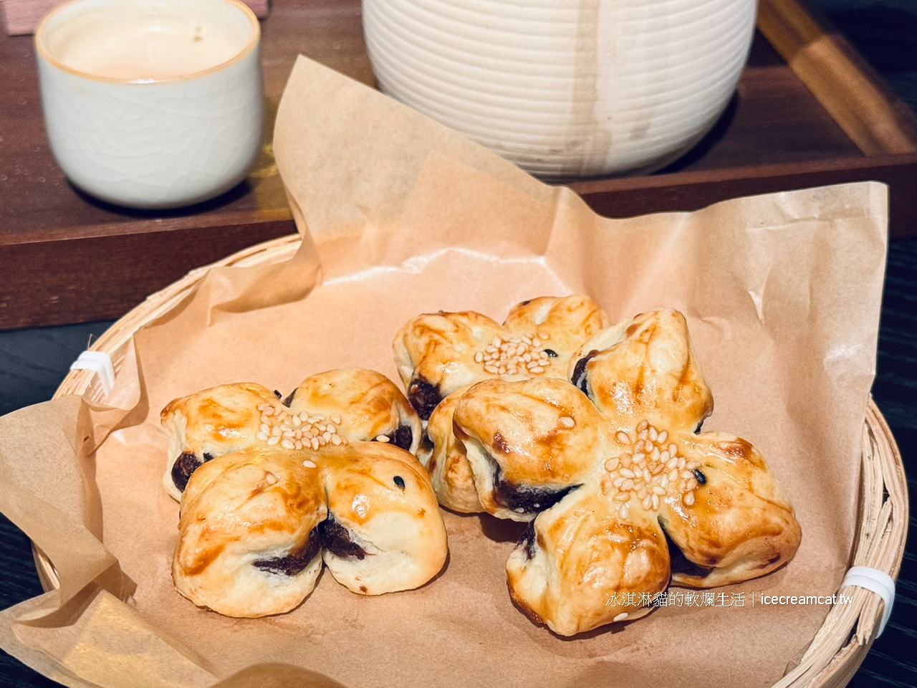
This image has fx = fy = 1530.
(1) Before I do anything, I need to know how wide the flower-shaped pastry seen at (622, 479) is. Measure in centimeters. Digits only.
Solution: 7.2
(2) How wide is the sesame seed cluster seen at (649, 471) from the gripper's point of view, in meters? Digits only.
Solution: 0.019
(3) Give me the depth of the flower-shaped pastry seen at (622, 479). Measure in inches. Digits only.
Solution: 12.1
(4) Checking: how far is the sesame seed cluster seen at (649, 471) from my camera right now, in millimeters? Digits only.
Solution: 309
